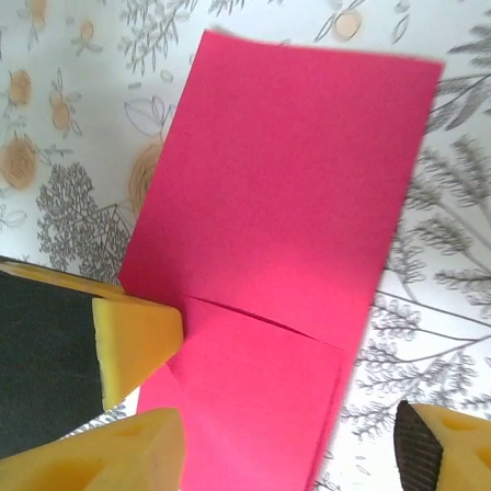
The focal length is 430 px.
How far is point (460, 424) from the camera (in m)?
0.078
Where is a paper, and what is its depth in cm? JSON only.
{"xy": [267, 219], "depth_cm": 16.0}
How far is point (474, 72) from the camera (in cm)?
12.7
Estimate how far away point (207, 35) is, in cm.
17.0
